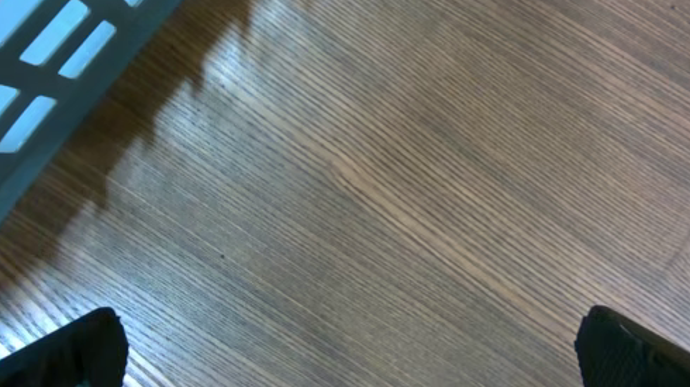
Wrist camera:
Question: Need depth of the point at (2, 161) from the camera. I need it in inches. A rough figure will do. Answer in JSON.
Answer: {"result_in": 7}

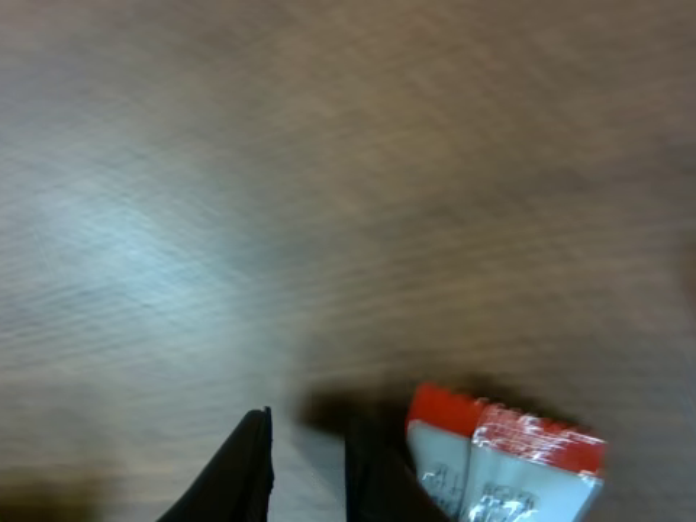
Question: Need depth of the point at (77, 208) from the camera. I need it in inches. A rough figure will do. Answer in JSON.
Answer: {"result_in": 4}

